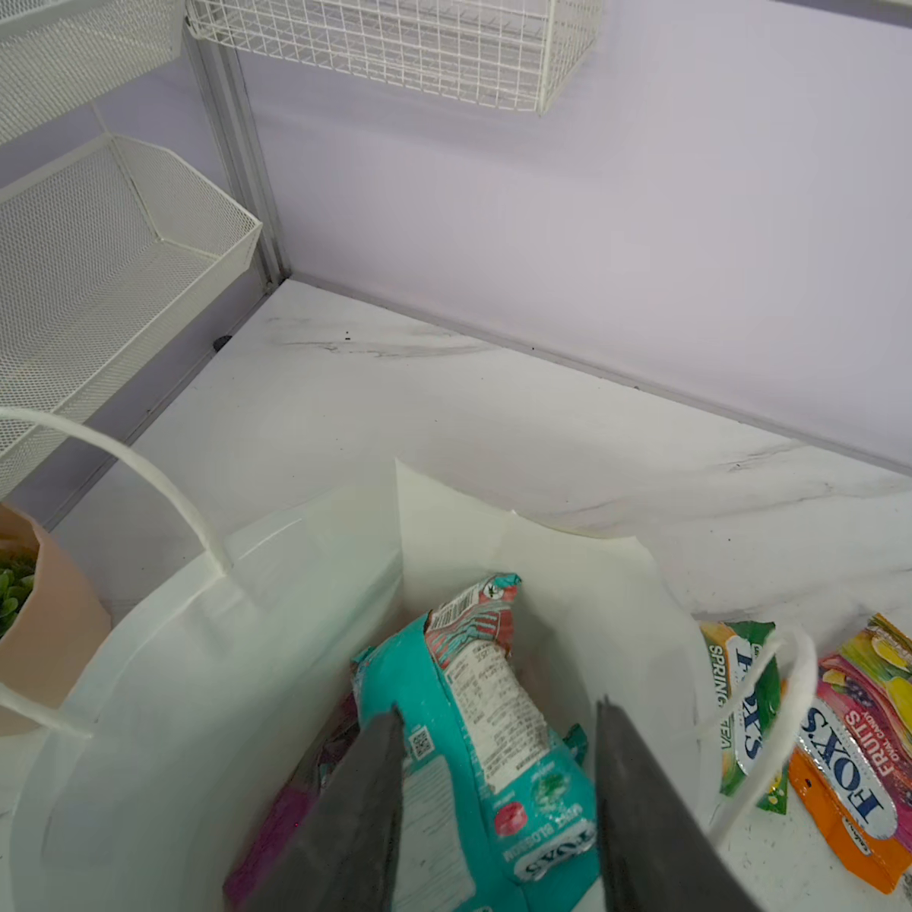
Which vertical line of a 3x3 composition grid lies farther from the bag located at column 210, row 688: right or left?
right
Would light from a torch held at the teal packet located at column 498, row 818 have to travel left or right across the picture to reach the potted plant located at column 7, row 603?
left
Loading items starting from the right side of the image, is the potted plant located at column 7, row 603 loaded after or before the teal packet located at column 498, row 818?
after
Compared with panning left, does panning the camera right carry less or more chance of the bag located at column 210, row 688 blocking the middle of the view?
less
